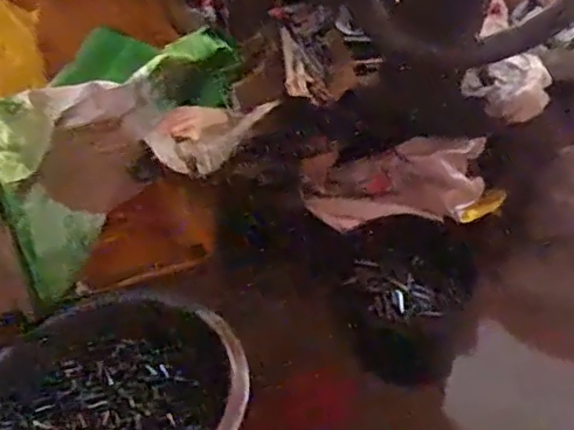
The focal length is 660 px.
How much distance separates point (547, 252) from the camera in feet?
3.666

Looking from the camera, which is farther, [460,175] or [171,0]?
[171,0]

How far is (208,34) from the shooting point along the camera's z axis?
3.542 ft

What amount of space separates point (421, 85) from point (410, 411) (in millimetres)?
526

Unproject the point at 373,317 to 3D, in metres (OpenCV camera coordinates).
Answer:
(0.146, 0.173, 1.125)

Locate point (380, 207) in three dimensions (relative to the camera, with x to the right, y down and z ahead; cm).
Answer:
(15.4, -1.3, 109.6)

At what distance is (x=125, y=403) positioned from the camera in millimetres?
955

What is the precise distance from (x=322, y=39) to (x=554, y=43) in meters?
0.357

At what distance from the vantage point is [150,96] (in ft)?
3.386

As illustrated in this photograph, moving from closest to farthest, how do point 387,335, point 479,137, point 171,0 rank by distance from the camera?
point 479,137
point 387,335
point 171,0

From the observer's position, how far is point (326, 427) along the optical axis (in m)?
1.118

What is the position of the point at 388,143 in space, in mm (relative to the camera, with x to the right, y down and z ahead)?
(161, -114, 1051)

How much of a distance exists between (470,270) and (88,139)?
655mm

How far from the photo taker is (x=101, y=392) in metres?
0.958

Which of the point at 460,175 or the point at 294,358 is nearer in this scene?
the point at 460,175

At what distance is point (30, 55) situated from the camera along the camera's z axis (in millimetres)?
1292

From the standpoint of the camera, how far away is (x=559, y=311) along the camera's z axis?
113.8cm

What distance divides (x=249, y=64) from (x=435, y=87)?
329mm

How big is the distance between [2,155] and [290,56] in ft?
1.452

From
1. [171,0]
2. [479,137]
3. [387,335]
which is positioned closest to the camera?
[479,137]

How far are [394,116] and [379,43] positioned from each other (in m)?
0.113

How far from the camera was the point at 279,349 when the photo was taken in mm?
1155
